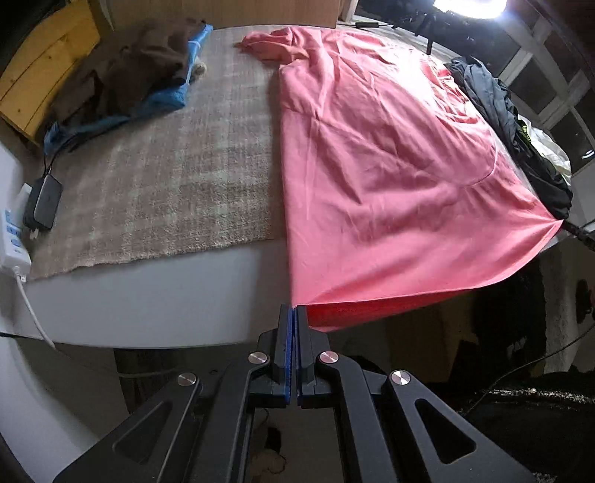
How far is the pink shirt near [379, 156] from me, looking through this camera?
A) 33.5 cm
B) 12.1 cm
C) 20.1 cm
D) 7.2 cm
C
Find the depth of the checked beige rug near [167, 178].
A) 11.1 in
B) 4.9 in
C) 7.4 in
C
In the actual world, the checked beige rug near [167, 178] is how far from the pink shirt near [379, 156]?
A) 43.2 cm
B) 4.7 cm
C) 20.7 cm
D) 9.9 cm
C
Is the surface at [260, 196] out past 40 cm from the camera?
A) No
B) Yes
A
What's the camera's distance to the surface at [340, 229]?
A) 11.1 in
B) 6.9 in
B
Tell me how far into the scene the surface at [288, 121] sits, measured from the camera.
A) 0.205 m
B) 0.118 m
A
